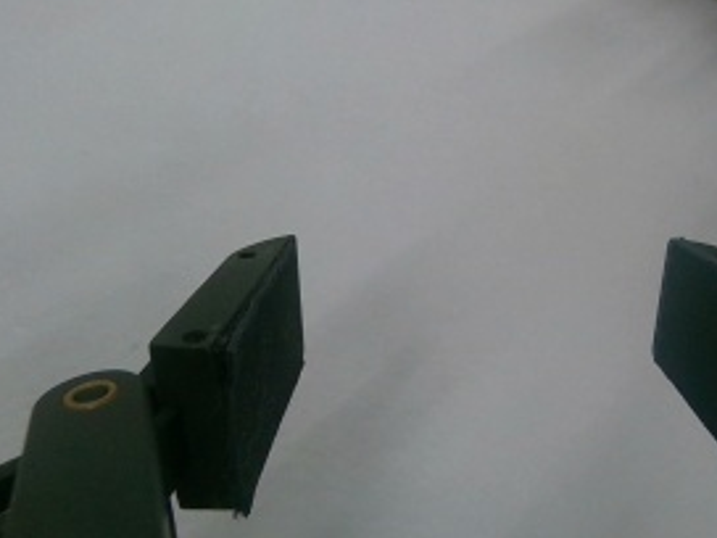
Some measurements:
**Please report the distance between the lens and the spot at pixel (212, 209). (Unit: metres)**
0.182

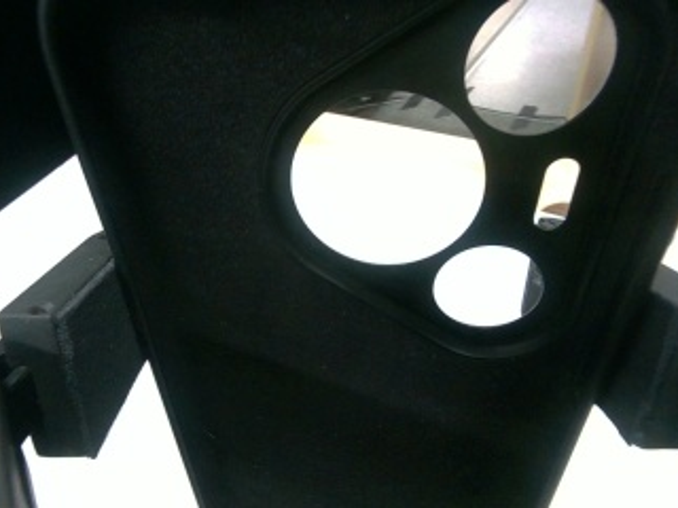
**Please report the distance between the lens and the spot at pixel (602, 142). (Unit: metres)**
0.065

